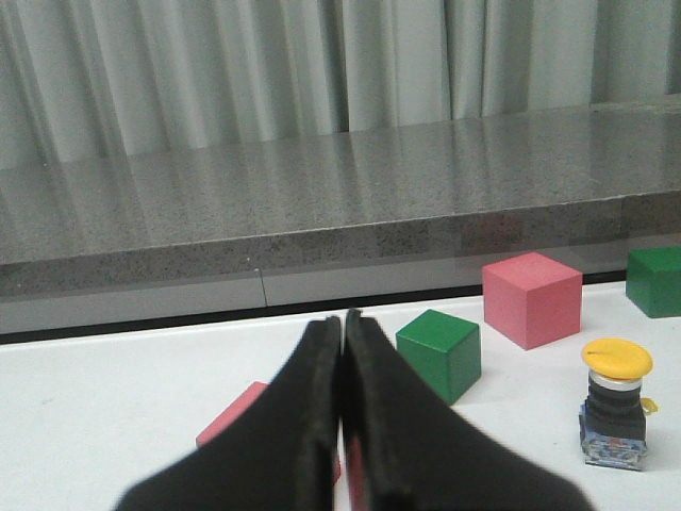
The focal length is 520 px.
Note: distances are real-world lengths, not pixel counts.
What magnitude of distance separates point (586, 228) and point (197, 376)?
1.335 feet

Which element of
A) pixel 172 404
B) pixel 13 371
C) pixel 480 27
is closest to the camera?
pixel 172 404

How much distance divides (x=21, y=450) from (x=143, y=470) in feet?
0.38

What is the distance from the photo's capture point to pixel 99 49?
1.06 metres

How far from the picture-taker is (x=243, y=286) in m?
0.57

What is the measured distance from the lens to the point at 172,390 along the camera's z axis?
1.544ft

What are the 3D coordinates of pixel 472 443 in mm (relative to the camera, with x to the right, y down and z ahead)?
(17, 27, 67)

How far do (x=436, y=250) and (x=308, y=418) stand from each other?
48.2 cm

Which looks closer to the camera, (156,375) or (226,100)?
(156,375)

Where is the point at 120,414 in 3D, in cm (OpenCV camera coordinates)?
(-18.7, 15.5, 44.7)

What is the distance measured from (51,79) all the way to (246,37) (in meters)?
0.41

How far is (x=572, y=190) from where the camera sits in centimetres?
55.3

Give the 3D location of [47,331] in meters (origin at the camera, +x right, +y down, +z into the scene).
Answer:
(-0.328, 0.111, 0.588)

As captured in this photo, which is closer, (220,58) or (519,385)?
(519,385)

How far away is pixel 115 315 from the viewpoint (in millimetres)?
583

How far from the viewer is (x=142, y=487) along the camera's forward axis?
0.187ft

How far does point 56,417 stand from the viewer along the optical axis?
0.45m

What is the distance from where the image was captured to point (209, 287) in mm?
568

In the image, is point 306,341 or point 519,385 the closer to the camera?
point 306,341

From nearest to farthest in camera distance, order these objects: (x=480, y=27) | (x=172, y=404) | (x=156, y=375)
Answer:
(x=172, y=404)
(x=156, y=375)
(x=480, y=27)

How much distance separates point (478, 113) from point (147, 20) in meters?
0.70

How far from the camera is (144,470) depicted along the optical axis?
38.2 centimetres

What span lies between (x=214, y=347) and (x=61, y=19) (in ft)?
2.87
